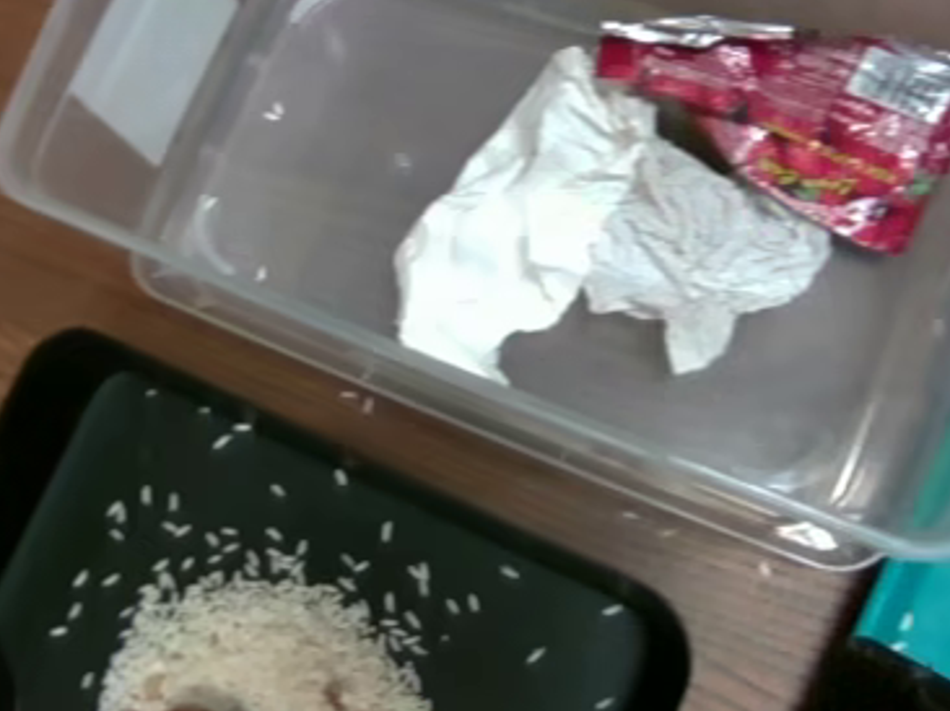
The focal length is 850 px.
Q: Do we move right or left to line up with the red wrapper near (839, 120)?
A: right
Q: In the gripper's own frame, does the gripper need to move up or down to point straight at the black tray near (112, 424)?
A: down
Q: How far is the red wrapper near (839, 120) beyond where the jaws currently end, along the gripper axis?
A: 24.7 cm
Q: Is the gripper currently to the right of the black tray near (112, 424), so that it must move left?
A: yes
